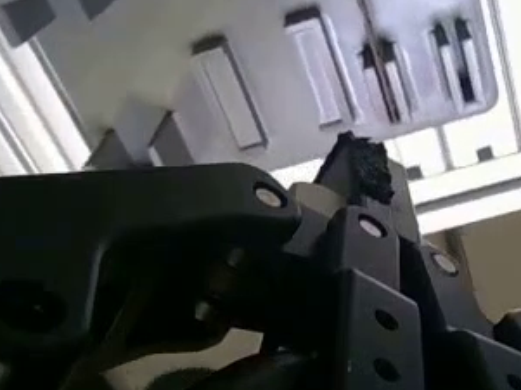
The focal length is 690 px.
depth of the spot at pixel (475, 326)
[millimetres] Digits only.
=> 105
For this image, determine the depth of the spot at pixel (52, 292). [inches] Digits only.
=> 3.0
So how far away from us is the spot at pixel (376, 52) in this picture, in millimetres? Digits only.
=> 323
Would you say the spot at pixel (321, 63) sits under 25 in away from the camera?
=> Yes.
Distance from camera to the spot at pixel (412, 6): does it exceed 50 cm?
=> No.
